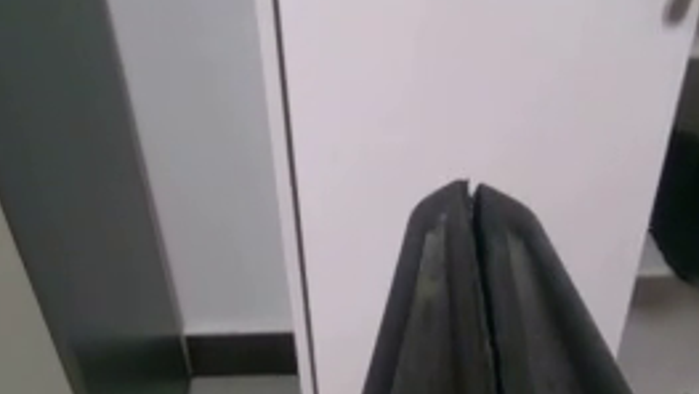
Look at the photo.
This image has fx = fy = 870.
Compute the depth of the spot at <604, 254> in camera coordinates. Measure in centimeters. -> 59.7cm
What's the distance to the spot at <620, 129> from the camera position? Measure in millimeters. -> 537mm
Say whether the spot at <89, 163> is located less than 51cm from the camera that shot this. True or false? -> false
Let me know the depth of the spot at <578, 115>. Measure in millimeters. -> 532mm
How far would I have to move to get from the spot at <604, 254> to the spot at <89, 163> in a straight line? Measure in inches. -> 16.8in
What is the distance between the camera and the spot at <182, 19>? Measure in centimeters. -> 79.3cm
